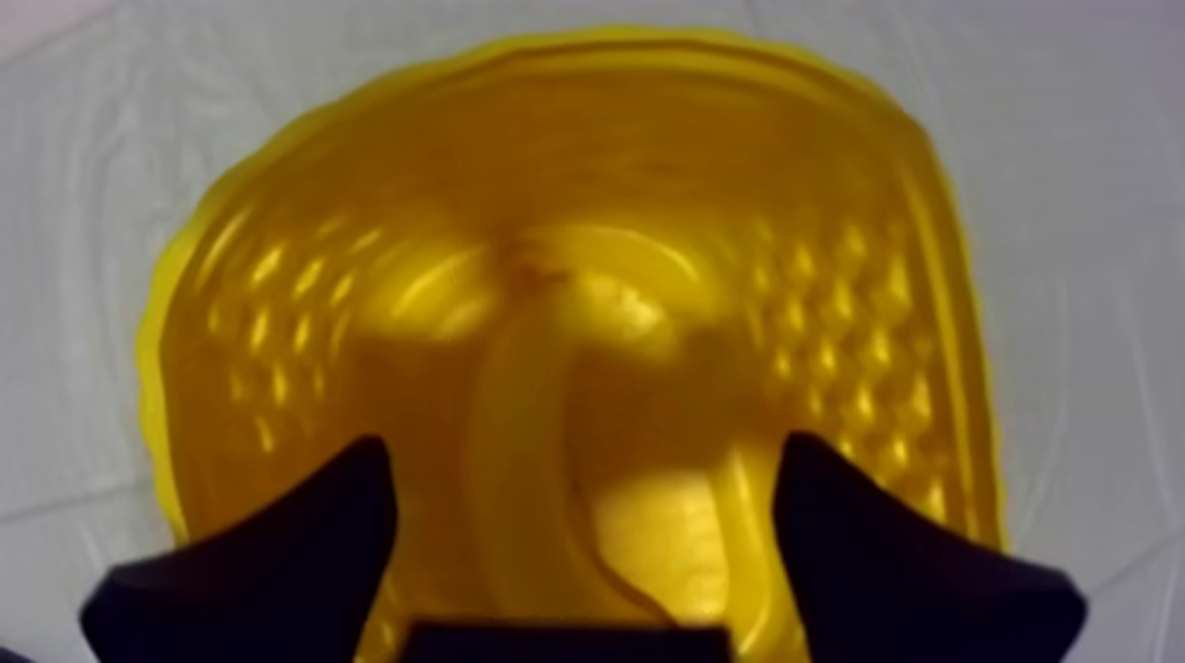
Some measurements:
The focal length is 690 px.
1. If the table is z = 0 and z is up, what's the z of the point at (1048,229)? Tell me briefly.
It's 0.0 cm up.
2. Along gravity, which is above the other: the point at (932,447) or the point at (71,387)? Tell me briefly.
The point at (932,447) is higher.
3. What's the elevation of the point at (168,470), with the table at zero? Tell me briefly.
Its height is 11.0 cm.
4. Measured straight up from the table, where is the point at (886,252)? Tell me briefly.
Its height is 8.0 cm.
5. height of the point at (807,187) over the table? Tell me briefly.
It's 6.6 cm up.
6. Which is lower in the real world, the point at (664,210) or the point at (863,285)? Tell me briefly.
It's the point at (664,210).
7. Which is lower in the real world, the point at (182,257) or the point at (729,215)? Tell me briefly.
The point at (729,215) is lower.
